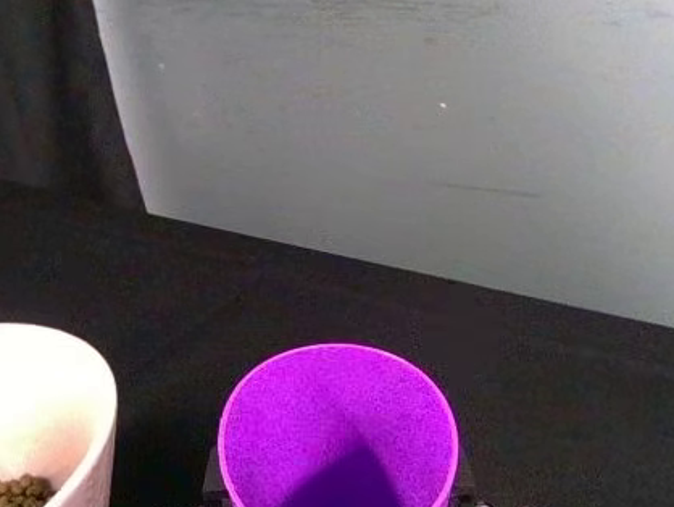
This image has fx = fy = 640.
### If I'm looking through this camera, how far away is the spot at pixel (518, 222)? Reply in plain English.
The spot at pixel (518, 222) sits 69.3 centimetres from the camera.

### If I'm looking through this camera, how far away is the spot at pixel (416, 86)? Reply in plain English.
The spot at pixel (416, 86) sits 68.6 centimetres from the camera.

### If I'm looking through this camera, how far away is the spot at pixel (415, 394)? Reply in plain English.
The spot at pixel (415, 394) sits 15.6 centimetres from the camera.

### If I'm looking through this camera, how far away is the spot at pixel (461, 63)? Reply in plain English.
The spot at pixel (461, 63) sits 65.4 centimetres from the camera.

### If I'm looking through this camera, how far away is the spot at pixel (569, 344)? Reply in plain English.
The spot at pixel (569, 344) sits 34.5 centimetres from the camera.

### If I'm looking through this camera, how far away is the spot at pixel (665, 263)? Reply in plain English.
The spot at pixel (665, 263) sits 64.0 centimetres from the camera.

